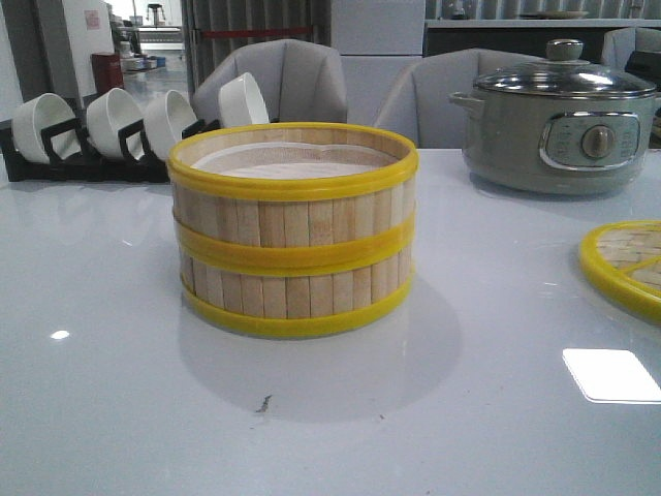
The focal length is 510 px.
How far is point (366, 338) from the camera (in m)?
0.407
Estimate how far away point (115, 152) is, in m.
0.767
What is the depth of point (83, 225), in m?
0.627
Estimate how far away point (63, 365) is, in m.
0.376
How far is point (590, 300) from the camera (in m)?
0.456
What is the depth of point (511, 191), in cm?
70.9
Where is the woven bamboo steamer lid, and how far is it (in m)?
(621, 261), 0.468 m
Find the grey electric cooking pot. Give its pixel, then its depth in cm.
(520, 144), 66.5 cm
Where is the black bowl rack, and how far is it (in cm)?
(68, 154), 84.4 cm
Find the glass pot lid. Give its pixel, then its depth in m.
(564, 70), 0.697 m
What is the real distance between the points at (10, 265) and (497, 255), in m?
0.510
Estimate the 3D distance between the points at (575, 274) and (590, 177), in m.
0.214
